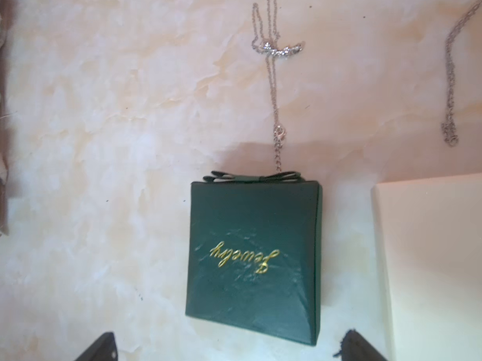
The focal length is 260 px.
Tell me the width of the dark green jewelry box @ [255, 217] in the real world. around 8.1 centimeters
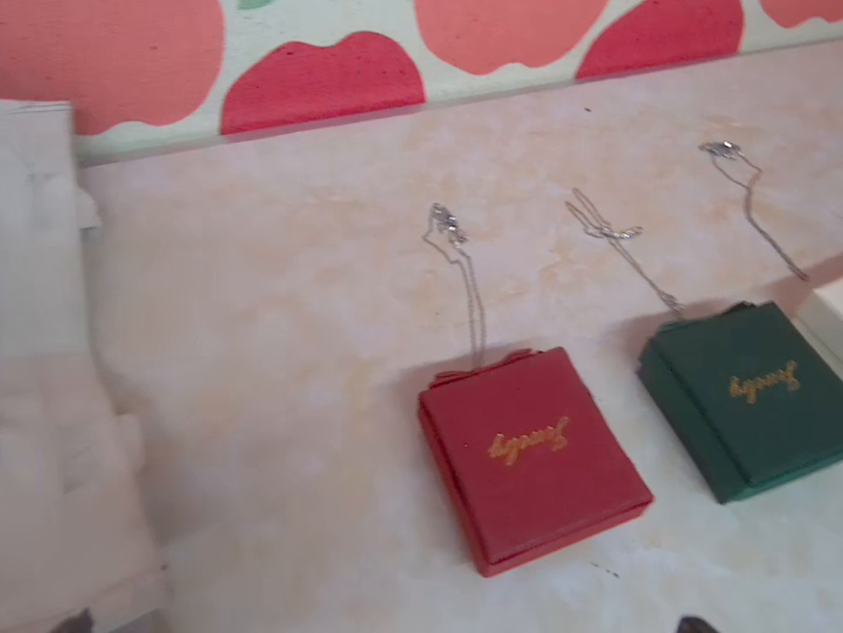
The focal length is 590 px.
Tell me the width of the red jewelry box @ [533, 464] in the real world. around 8.5 centimeters
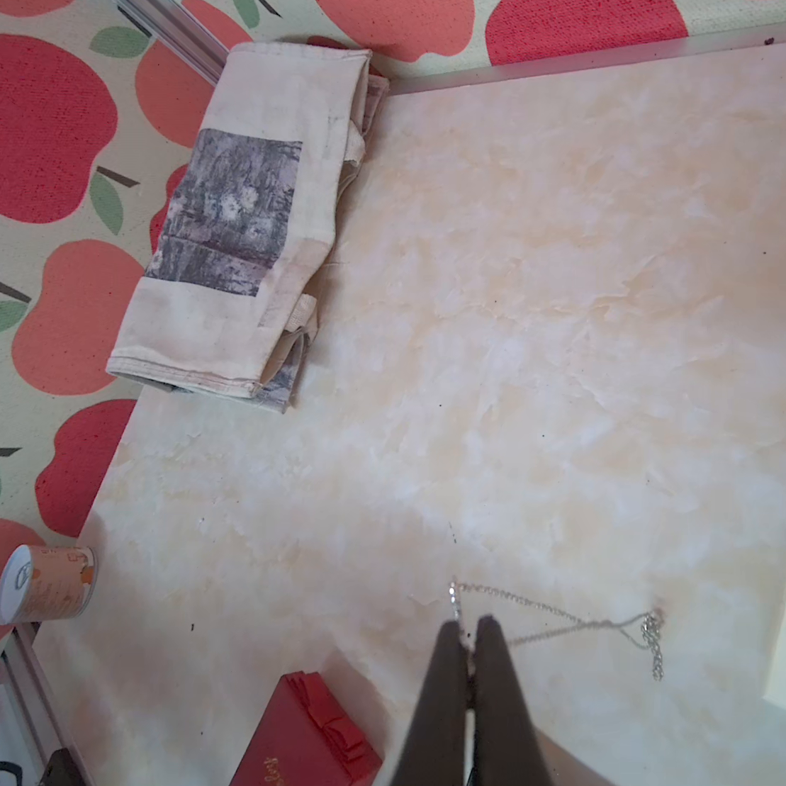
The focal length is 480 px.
Tell me the width of the cloth @ [217, 324] in the real world. around 18.1 centimeters
